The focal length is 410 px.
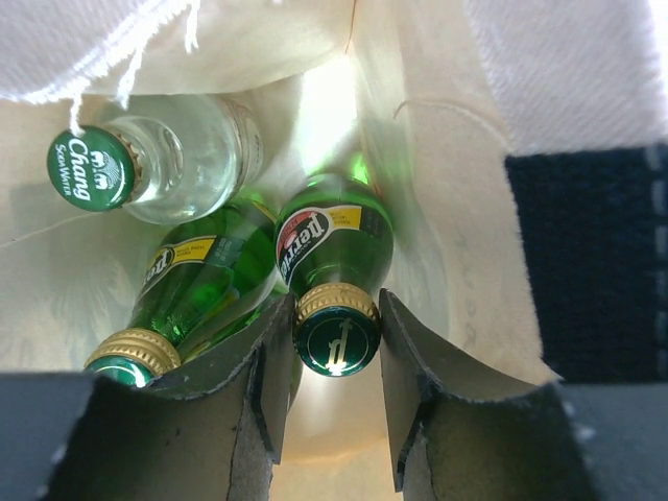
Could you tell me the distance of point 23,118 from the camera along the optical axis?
137mm

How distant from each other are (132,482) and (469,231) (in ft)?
0.26

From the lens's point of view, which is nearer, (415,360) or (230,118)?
(415,360)

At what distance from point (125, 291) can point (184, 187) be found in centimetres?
7.5

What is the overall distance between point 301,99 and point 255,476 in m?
0.24

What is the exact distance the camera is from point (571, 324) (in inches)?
2.32

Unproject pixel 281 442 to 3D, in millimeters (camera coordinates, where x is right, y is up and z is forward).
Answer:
(-17, -55, 118)

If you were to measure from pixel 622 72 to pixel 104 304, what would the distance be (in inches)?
8.05

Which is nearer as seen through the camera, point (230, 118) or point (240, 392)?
point (240, 392)

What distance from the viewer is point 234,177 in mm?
195

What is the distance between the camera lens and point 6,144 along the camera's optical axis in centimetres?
13.2

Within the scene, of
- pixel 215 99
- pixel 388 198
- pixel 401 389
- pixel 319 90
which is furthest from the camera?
pixel 319 90

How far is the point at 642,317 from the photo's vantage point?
0.05m

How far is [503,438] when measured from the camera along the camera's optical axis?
0.147ft

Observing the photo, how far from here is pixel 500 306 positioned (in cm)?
8.8

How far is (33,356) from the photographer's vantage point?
0.14m

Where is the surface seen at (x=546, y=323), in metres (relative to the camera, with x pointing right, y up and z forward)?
(0.034, -0.012, 0.066)

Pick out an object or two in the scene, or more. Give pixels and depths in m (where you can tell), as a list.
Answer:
- clear bottle (204, 151)
- green bottle (334, 245): 0.169 m
- canvas bag (438, 146): 0.094 m
